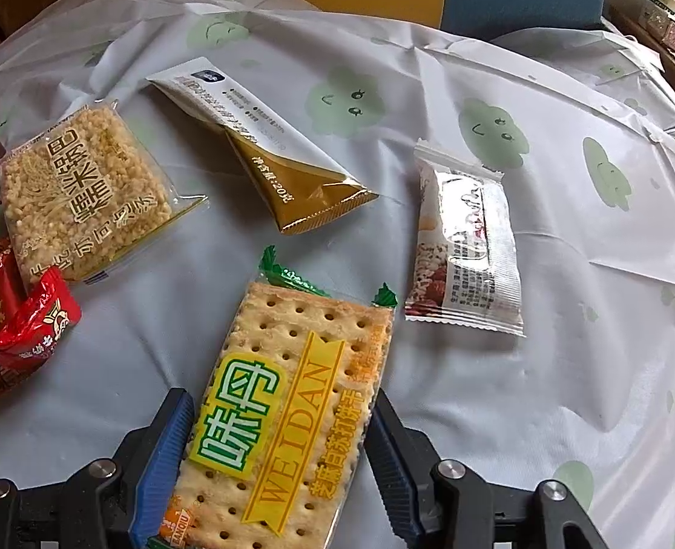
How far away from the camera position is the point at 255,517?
0.270 ft

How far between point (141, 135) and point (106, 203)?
72 millimetres

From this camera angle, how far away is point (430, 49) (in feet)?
0.814

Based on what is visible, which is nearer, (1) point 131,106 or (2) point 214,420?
(2) point 214,420

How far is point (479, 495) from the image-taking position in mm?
68

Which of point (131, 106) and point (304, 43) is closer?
point (131, 106)

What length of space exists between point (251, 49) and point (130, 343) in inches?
8.64

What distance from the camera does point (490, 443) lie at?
0.115 meters

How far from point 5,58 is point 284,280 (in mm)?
535

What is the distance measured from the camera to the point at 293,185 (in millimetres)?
149

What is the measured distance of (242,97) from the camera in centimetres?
18.6

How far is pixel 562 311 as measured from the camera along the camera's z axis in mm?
144

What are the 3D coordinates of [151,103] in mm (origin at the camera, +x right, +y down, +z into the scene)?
(-109, -107, 190)

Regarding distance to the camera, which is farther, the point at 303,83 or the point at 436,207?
the point at 303,83

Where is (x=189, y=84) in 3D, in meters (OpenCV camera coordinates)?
(-0.082, -0.114, 0.187)

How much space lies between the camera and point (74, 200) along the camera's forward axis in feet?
0.403

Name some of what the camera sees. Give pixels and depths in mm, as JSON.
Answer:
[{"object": "white wrapped bar", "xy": [465, 237], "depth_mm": 152}, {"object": "puffed-rice packet", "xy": [83, 195], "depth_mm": 125}, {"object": "green-edged cracker packet", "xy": [283, 408], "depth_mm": 99}, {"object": "white-and-gold sachet", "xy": [258, 147], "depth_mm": 159}]

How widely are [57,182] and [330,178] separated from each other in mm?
122
